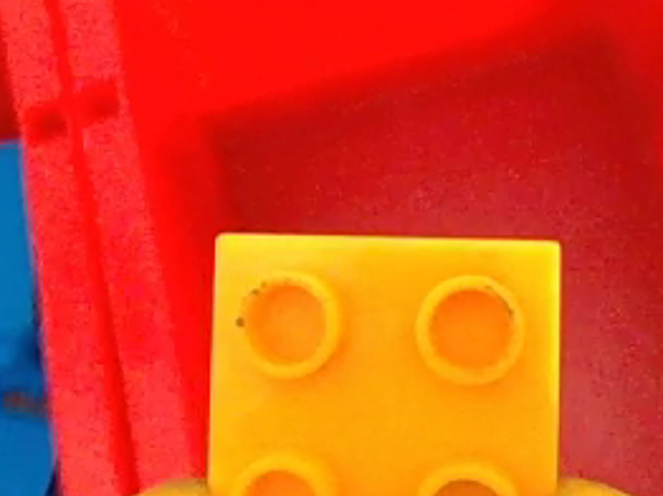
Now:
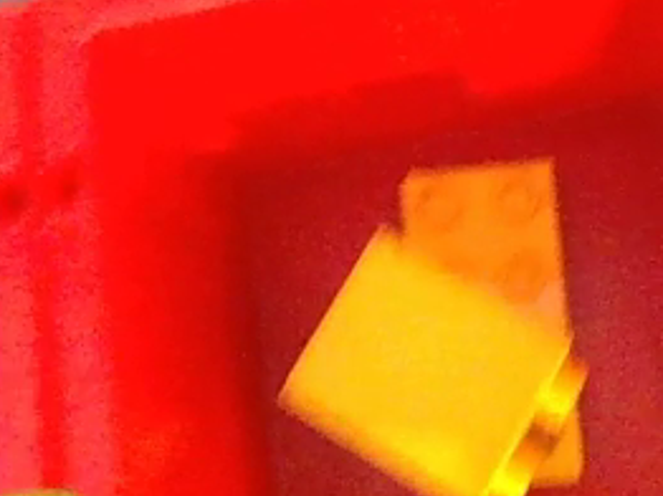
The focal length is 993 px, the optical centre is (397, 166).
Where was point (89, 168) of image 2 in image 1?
[122, 86]
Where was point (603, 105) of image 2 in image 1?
[557, 51]
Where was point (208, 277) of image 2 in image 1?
[214, 214]
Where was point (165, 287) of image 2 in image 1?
[186, 208]
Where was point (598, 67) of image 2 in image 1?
[553, 10]
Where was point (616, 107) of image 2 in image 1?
[568, 53]
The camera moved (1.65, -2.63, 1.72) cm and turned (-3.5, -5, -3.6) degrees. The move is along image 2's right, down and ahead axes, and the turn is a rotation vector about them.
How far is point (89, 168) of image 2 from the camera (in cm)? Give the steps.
In image 1: (122, 86)
Lens distortion: small
With the camera's turn undone = (122, 86) rotated by (3.5, 5, 3.6) degrees = (219, 13)
Shift in y = 13 - 168 = -155 px
Pixels from centre = 13 - 166 = -153 px
Depth = (focal length * move down - pixels from centre * move ahead) / shift = (993 * (-2.63) - (-153) * 1.72) / (-155) = (-2611.59 - (-263.16)) / (-155) = -2348.43 / (-155) = 15.2 cm
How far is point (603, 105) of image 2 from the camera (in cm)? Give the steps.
In image 1: (557, 51)
Lens distortion: small
With the camera's turn undone = (557, 51) rotated by (3.5, 5, 3.6) degrees = (658, 0)
Shift in y = 0 - 105 = -105 px
Pixels from centre = 0 - 166 = -166 px
Depth = (focal length * move down - pixels from centre * move ahead) / shift = (993 * (-2.63) - (-166) * 1.72) / (-105) = (-2611.59 - (-285.52)) / (-105) = -2326.07 / (-105) = 22.2 cm
